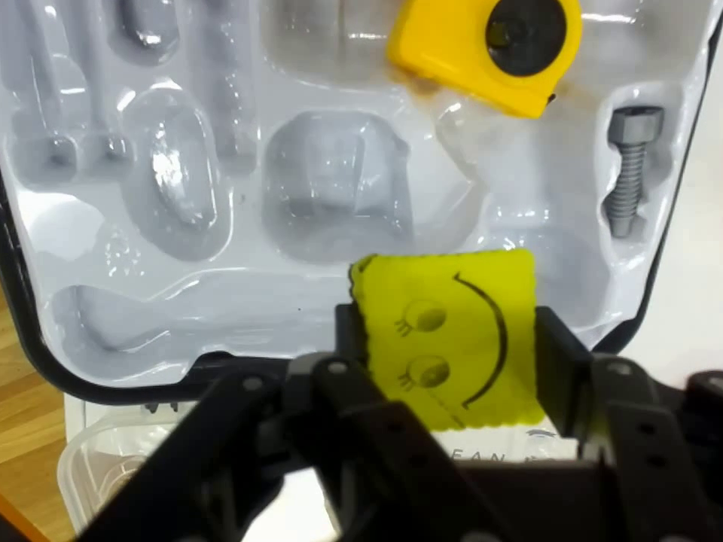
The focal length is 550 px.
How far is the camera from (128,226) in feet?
0.73

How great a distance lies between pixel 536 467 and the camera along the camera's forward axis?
0.10 m

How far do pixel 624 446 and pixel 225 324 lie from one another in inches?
7.56

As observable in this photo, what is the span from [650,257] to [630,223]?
1.8 centimetres

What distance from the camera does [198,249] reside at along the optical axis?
231mm

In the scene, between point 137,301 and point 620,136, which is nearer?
point 620,136

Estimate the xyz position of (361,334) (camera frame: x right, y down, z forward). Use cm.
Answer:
(0.0, 1.7, 14.5)

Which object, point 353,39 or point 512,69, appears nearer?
point 512,69

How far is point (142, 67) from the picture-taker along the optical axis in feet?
0.66

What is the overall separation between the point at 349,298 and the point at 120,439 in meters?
0.17

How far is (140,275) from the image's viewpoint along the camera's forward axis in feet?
0.75

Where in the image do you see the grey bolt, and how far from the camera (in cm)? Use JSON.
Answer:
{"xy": [629, 170], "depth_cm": 22.1}

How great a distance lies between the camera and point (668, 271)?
310mm

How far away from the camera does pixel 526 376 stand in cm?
15.7

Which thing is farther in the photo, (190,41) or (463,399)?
(190,41)

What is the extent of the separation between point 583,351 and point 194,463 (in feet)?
0.31

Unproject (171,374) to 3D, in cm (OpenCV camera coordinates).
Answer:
(-8.8, 4.8, 25.4)

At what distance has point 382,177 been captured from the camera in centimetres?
24.3
